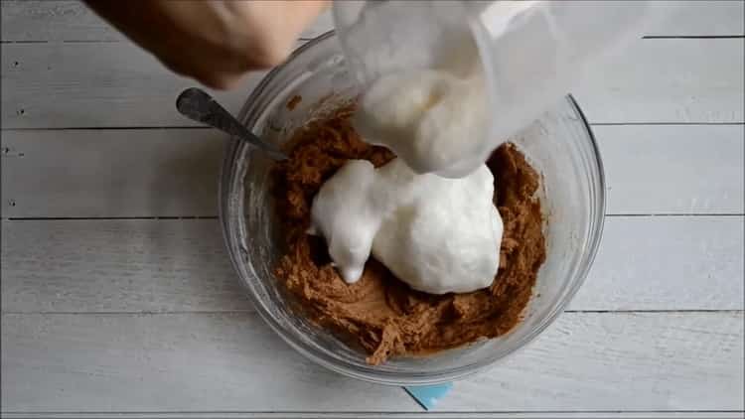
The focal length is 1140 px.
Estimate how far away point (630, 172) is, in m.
0.807
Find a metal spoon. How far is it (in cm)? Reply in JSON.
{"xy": [220, 119], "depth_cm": 74.1}
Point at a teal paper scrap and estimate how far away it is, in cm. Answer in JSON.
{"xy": [428, 393], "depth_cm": 79.6}
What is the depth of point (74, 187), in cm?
80.9
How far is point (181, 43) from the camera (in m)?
0.547
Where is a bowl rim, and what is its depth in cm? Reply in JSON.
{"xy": [370, 369], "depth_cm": 74.9}
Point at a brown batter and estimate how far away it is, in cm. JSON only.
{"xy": [377, 289], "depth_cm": 77.5}
